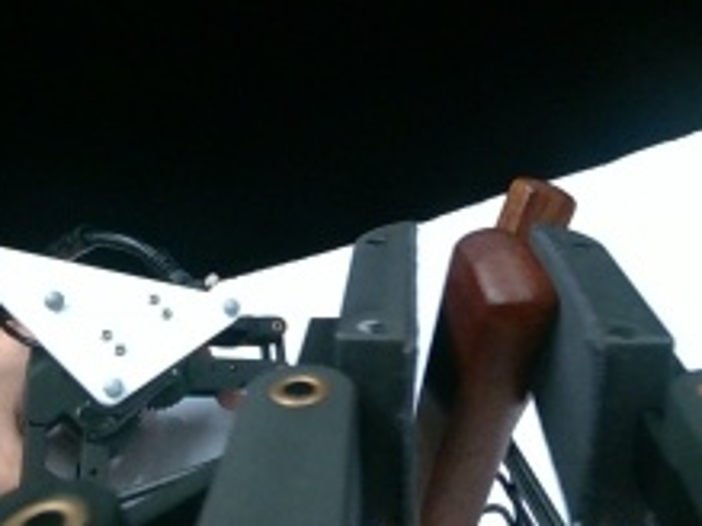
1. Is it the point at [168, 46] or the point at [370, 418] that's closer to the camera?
point at [370, 418]
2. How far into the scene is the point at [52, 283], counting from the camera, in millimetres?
248
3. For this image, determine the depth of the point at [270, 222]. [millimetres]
1150
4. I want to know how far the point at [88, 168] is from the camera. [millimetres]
1039
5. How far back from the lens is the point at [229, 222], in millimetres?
1133
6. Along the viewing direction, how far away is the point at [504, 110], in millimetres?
1126
